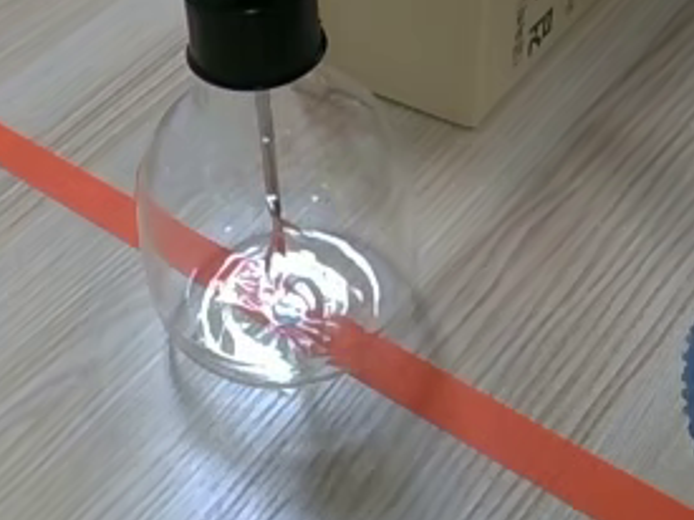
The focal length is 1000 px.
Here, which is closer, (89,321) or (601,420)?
(601,420)

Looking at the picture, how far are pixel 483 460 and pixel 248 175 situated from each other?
0.388ft

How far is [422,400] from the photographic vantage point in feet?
1.112

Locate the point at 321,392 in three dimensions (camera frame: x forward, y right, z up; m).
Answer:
(0.342, -0.009, -0.046)

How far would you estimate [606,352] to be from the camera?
1.146ft

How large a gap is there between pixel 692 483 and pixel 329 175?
0.475 ft

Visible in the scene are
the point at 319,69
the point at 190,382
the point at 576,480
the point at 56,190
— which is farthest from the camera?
the point at 56,190

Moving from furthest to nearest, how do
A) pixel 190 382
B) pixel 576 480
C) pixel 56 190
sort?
pixel 56 190 → pixel 190 382 → pixel 576 480

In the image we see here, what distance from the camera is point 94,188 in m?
0.418

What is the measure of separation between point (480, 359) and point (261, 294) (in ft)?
0.273

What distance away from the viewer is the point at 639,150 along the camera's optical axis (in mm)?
415

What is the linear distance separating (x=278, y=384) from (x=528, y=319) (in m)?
0.091

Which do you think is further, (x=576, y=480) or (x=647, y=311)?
(x=647, y=311)

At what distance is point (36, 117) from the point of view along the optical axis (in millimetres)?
454

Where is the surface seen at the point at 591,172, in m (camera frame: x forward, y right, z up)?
(0.408, 0.095, 0.034)

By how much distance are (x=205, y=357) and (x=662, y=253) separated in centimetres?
17.0

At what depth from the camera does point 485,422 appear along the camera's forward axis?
0.332m

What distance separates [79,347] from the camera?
14.21 inches

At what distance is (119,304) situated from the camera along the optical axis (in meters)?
0.373

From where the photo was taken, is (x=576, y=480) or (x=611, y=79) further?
(x=611, y=79)

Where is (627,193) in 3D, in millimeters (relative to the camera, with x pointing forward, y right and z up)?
(399, 106, 25)

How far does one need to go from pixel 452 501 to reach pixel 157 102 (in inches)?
9.33

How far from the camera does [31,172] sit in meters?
0.427
